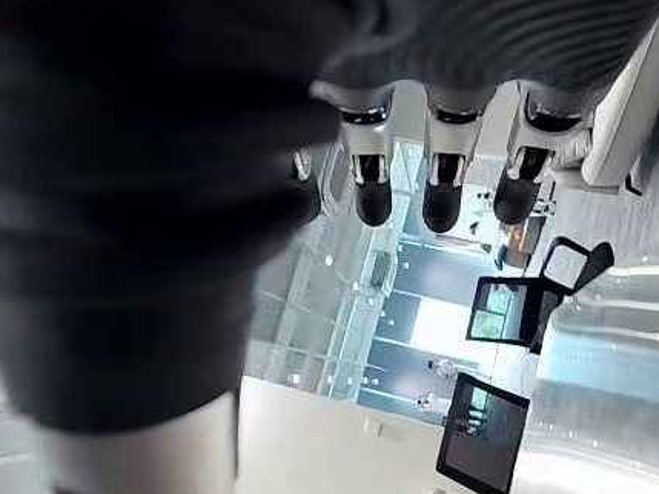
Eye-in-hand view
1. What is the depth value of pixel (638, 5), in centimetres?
7.9cm.
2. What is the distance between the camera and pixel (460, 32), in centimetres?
8.3cm.
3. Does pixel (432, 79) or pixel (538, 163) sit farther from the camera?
Pixel (538, 163).
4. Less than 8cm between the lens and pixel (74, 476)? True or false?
True.
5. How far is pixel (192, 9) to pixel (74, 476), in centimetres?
5.7cm.
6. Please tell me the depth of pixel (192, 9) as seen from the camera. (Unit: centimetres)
4.8cm.
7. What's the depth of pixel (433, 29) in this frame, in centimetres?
8.2cm.
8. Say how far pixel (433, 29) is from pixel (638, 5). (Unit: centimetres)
3.4cm.
